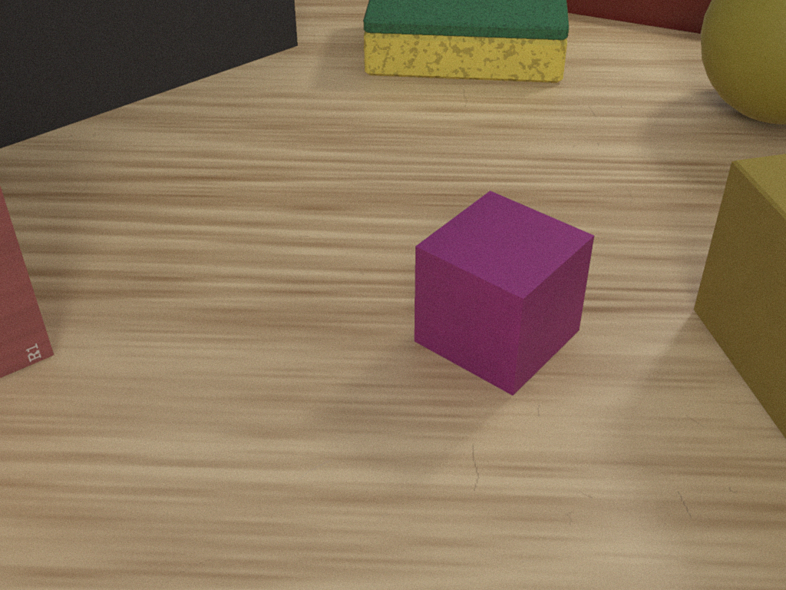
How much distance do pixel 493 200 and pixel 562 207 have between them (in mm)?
67

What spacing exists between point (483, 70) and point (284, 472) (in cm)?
22.5

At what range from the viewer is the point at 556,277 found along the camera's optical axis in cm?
25.7

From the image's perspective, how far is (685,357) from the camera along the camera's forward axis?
28.0cm

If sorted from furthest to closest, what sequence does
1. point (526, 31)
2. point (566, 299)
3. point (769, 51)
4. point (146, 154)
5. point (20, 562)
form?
point (526, 31) > point (146, 154) > point (769, 51) > point (566, 299) > point (20, 562)

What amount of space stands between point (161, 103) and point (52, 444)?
18.8cm

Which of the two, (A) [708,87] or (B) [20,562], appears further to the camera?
(A) [708,87]

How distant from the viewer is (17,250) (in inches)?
10.07

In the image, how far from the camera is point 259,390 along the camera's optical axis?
0.271 metres

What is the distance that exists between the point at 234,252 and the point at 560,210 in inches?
4.54

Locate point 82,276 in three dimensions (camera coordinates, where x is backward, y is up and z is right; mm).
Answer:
(-311, 6, -101)

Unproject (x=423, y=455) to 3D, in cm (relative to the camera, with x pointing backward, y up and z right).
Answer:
(-25.2, -4.2, 0.8)

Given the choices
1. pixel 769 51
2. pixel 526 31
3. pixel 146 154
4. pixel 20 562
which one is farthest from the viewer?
pixel 526 31

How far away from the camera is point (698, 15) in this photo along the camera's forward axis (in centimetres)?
44.4

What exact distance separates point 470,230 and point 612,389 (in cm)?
6.0

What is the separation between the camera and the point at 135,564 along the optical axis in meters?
0.227

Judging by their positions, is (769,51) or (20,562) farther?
(769,51)

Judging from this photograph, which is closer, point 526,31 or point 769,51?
point 769,51

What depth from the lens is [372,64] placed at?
41.3 cm

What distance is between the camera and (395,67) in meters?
0.412

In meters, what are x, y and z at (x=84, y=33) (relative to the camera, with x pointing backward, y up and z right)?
(-0.372, 0.102, -0.120)

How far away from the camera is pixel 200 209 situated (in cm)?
34.0

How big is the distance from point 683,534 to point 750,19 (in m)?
0.204
